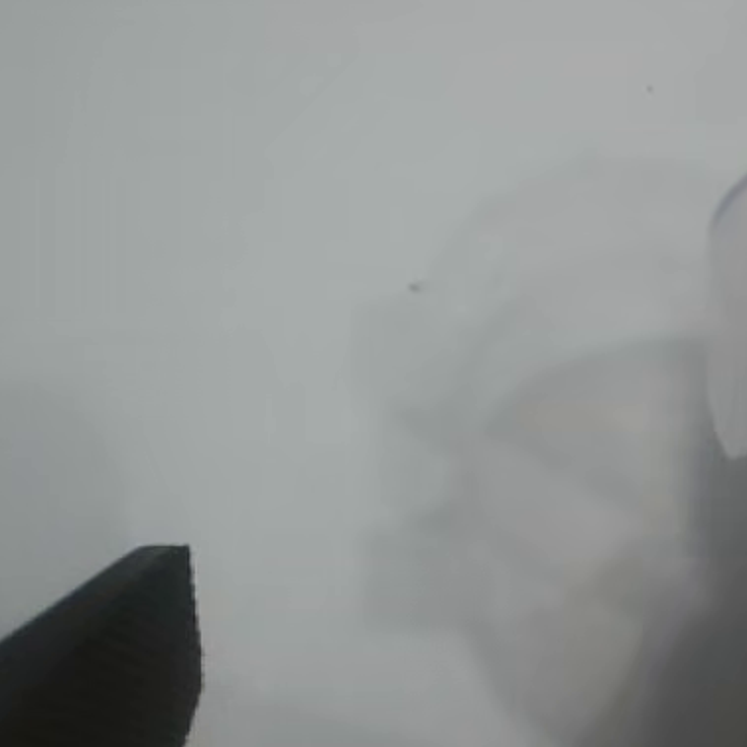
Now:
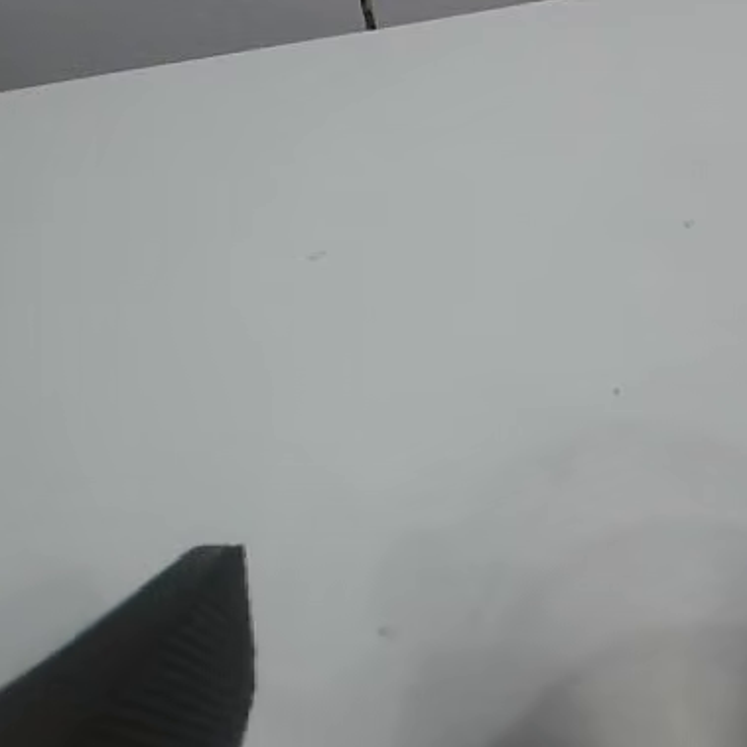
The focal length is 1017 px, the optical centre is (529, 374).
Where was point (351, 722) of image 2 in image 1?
[390, 363]
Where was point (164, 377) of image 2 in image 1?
[225, 82]
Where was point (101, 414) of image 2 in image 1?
[167, 115]
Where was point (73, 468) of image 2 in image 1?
[142, 160]
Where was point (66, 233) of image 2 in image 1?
out of view
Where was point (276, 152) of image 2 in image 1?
out of view
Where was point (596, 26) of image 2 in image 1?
out of view
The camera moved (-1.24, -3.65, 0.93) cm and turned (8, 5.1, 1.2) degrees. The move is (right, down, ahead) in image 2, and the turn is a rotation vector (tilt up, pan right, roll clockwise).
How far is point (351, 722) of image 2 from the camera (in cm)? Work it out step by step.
Match in image 1: (390, 363)
Lens distortion: small
Corrected for the turn = (390, 363) rotated by (-8, -5.1, -1.2) degrees = (296, 511)
Disparity in y = 511 - 722 = -211 px
Pixels from centre = 511 - 374 = 137 px
Depth = (focal length * move down - pixels from centre * move ahead) / disparity = (1017 * (-3.65) - 137 * 0.93) / (-211) = (-3712.05 - 127.41) / (-211) = -3839.46 / (-211) = 18.2 cm
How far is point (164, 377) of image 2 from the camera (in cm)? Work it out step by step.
Match in image 1: (225, 82)
Lens distortion: small
Corrected for the turn = (225, 82) rotated by (-8, -5.1, -1.2) degrees = (129, 232)
Disparity in y = 232 - 377 = -145 px
Pixels from centre = 232 - 374 = -142 px
Depth = (focal length * move down - pixels from centre * move ahead) / disparity = (1017 * (-3.65) - (-142) * 0.93) / (-145) = (-3712.05 - (-132.06)) / (-145) = -3579.99 / (-145) = 24.7 cm
